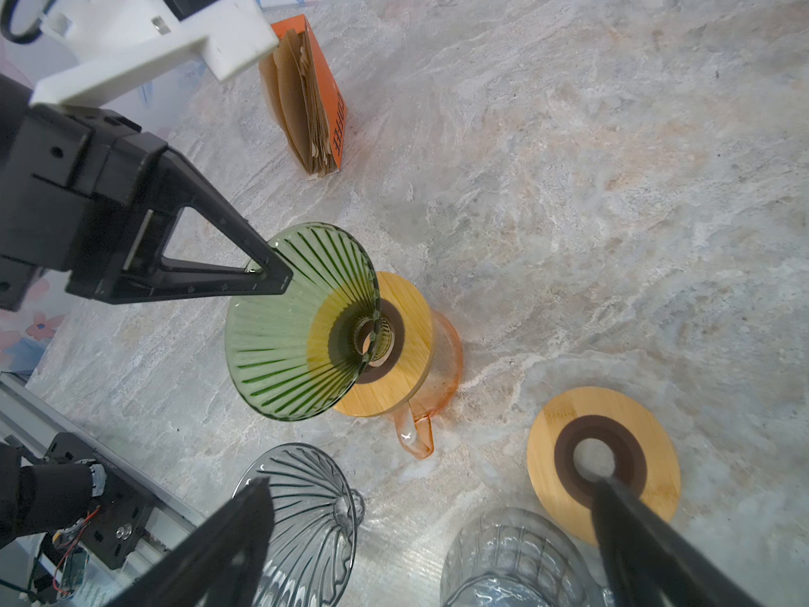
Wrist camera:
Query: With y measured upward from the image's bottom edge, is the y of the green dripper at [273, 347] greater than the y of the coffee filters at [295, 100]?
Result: no
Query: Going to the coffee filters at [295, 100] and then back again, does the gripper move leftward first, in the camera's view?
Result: yes
